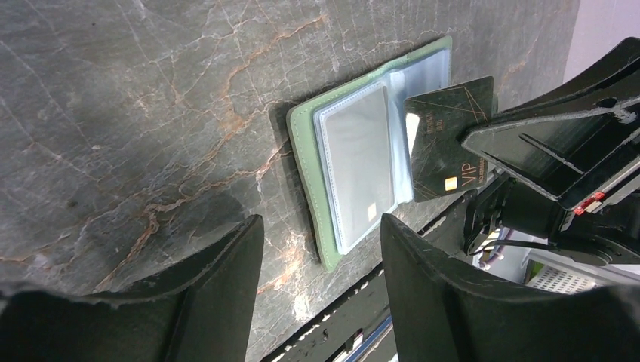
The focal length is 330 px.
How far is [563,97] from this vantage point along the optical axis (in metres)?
0.202

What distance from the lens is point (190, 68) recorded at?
0.387ft

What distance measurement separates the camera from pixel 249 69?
13.5 centimetres

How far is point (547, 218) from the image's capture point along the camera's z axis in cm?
37.6

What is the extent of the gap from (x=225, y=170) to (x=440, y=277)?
3.78 inches

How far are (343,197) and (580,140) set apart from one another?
161mm

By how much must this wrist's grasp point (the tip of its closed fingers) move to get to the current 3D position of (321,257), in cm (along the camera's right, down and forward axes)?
(0.0, 2.5, 3.9)

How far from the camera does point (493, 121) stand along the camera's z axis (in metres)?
0.204

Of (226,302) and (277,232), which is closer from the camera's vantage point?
(226,302)

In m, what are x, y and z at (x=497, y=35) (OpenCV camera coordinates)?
(0.163, -0.139, 0.306)

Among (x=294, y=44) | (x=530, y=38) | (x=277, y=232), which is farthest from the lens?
(x=530, y=38)

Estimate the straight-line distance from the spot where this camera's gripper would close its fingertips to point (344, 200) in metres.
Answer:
0.040

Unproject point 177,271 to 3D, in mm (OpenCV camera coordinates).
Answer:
(-39, 24, 86)

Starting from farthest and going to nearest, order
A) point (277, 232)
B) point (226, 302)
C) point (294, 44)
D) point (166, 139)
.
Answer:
point (277, 232)
point (294, 44)
point (166, 139)
point (226, 302)

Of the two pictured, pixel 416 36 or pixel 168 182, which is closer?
pixel 168 182

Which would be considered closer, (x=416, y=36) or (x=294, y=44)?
(x=294, y=44)

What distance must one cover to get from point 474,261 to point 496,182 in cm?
10.8

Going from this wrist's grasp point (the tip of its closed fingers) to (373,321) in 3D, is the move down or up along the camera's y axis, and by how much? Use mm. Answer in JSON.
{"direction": "down", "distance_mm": 98}

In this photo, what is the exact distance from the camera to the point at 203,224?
137 millimetres

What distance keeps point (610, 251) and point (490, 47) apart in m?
0.239

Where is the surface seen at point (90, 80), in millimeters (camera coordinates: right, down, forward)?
(-71, -31, 98)

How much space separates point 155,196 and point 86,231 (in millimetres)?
24

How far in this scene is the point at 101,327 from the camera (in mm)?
46

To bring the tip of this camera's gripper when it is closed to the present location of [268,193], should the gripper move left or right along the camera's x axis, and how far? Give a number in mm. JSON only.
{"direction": "left", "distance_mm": 26}

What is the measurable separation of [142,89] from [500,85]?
1.149ft

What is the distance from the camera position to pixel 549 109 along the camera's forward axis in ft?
0.651

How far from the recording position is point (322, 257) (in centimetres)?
18.8
